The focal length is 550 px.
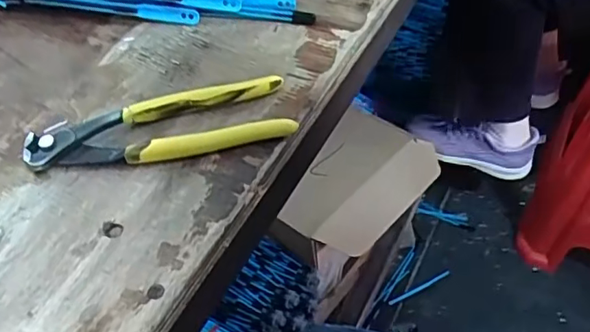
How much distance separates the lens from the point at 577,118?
3.307 feet

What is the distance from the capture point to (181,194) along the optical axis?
0.325 meters

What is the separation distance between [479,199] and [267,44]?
100.2 centimetres

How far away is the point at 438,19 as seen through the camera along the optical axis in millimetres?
1471

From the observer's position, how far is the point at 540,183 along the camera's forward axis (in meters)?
1.198

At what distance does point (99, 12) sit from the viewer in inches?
18.02

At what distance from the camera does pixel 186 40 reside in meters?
0.436

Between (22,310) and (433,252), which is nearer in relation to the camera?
(22,310)

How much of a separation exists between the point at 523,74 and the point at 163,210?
114.5 centimetres

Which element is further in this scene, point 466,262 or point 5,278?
point 466,262

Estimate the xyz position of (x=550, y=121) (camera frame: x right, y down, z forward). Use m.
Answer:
(0.554, -0.096, 1.194)

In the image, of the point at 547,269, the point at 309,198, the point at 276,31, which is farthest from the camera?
the point at 547,269

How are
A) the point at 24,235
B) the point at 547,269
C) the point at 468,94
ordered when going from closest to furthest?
1. the point at 24,235
2. the point at 547,269
3. the point at 468,94

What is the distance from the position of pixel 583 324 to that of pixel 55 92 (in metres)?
1.031

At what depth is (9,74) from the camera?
42.0cm

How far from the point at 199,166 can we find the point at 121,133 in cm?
6.1

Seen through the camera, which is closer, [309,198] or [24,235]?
[24,235]

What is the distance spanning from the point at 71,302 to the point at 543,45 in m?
0.997

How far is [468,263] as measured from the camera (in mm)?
1166

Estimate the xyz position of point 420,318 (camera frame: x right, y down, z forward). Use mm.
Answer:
(251, 304, 1096)

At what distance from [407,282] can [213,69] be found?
860 millimetres

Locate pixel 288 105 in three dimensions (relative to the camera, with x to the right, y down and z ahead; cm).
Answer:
(-0.4, -4.1, 37.2)

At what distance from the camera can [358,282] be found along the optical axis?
1050 mm
